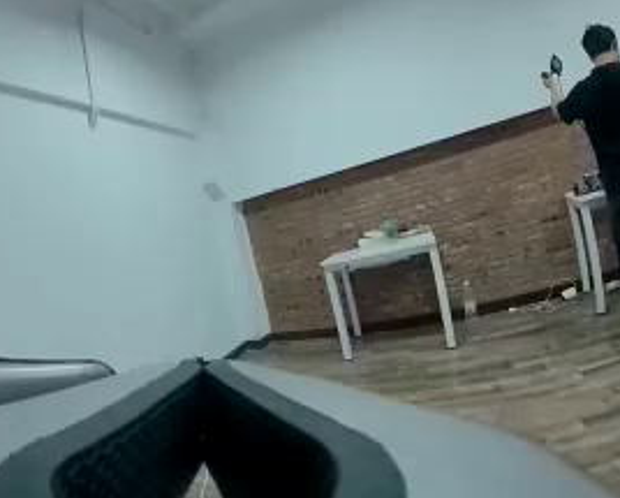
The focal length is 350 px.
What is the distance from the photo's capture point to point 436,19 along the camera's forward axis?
250.3 centimetres

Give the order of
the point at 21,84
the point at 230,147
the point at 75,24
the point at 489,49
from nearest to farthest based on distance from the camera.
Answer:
the point at 21,84 → the point at 75,24 → the point at 489,49 → the point at 230,147

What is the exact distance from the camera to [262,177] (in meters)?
3.091

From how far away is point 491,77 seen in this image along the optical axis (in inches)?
97.37

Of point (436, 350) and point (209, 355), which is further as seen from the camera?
point (209, 355)

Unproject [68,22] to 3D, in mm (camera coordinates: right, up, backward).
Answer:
(-1586, 1548, -1675)

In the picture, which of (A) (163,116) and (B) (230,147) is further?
(B) (230,147)

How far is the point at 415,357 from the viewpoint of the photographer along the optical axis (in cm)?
244.4

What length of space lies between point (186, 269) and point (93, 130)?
126.3cm

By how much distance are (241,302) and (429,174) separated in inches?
76.93

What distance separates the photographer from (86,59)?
5.967 ft

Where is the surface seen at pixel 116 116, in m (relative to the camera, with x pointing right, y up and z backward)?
(-1.335, 0.922, -2.078)

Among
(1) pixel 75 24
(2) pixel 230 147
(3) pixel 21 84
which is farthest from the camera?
(2) pixel 230 147

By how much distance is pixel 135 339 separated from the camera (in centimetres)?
201.0

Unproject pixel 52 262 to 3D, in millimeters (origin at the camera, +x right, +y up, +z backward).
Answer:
(-1328, -118, -1512)

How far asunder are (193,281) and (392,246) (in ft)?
4.948

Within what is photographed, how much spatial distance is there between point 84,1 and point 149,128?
1.143 m

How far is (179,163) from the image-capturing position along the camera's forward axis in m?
2.713

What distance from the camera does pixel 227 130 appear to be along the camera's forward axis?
312.1 cm

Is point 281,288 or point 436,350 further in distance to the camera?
point 281,288

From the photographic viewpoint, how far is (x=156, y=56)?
2558mm

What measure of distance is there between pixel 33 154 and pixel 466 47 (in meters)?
3.126

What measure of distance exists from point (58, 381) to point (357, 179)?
302.1cm
